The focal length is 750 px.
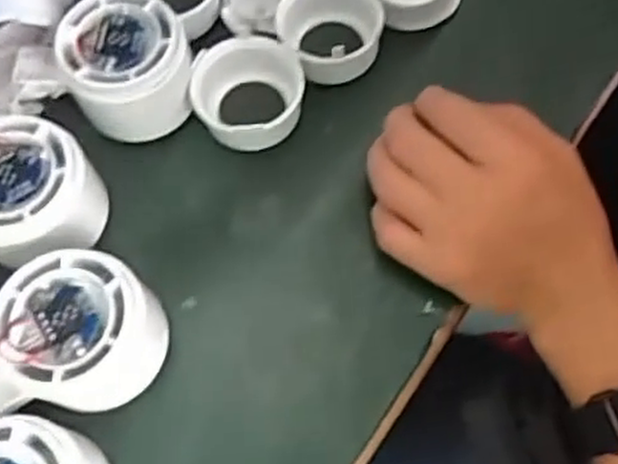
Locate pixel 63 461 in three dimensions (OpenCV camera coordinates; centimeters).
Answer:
(-8.9, 8.4, 28.4)

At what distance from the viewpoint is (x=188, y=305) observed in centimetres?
34.8

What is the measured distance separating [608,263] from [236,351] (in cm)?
17.0

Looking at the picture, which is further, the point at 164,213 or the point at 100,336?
the point at 164,213

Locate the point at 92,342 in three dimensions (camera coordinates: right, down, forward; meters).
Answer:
(-0.083, 0.042, 0.297)

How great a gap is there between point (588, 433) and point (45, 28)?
31.0 cm

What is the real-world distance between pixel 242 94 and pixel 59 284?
14.2 centimetres

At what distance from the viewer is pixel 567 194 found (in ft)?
1.03

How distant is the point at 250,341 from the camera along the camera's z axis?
347 millimetres

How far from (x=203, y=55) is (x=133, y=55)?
0.122 feet

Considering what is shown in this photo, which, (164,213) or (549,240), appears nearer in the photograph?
(549,240)

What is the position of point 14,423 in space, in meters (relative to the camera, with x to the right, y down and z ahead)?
(-0.108, 0.071, 0.288)

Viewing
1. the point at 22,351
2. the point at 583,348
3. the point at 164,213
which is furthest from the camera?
the point at 164,213

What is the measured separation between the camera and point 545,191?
1.025 ft

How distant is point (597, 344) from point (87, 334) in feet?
0.70

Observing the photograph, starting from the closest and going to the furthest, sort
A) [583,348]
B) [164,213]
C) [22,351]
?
[22,351] < [583,348] < [164,213]

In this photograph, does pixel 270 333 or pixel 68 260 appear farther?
pixel 270 333

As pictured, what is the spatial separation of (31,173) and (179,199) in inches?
2.79

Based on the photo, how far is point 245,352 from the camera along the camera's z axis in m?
0.34

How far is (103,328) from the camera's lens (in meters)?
0.30

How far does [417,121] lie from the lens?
1.129 feet

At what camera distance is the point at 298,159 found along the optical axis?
1.247 feet

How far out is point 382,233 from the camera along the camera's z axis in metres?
0.34
